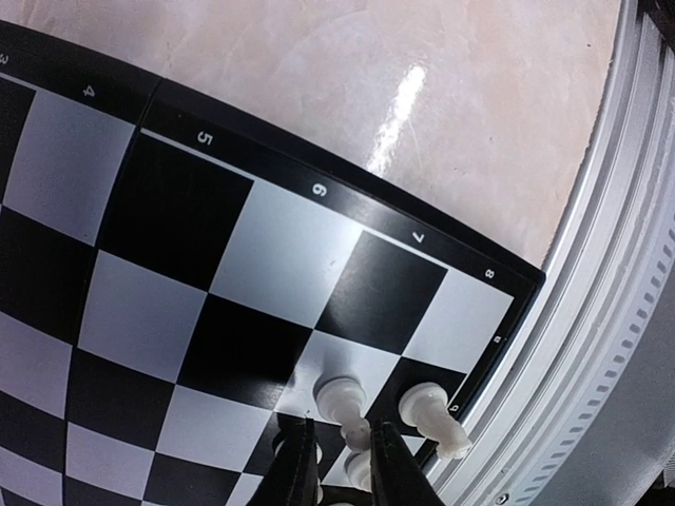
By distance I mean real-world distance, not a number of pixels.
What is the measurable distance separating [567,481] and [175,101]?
34.0 centimetres

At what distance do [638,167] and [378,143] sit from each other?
5.86 inches

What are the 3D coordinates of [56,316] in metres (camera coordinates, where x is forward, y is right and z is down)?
(0.083, -0.079, 0.018)

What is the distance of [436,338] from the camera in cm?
11.8

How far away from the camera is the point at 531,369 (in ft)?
0.528

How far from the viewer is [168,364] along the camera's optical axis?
0.315 ft

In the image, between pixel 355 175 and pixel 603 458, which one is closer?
pixel 355 175

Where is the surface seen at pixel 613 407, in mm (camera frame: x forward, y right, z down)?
(202, 199, 111)

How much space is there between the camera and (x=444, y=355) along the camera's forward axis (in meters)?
0.121

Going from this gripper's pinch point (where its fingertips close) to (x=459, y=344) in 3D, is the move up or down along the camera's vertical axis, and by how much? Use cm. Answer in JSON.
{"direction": "up", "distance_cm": 2.0}

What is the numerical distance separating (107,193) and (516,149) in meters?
0.134

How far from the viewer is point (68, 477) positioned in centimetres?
9.7

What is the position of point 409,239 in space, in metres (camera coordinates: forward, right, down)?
(0.105, 0.020, -0.004)

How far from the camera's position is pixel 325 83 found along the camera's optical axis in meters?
0.102

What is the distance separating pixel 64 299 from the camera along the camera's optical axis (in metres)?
0.083

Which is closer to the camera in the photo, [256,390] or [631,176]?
[256,390]

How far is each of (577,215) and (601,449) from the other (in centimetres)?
22.0

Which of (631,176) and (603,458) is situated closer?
(631,176)

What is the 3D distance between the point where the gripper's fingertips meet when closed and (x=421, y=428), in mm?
32

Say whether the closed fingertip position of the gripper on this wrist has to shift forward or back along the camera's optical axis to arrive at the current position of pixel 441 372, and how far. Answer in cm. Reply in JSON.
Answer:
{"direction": "forward", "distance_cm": 2.8}

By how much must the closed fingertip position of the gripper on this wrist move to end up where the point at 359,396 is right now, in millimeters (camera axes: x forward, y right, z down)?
(16, 5, -6)

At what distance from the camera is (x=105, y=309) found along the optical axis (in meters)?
0.087

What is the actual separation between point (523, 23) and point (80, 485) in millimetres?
244

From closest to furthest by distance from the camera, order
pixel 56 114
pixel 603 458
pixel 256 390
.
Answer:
pixel 56 114, pixel 256 390, pixel 603 458

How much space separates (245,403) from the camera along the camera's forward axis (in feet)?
0.347

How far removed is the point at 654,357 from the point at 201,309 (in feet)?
0.999

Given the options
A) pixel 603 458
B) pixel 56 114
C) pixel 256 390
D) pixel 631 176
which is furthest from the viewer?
pixel 603 458
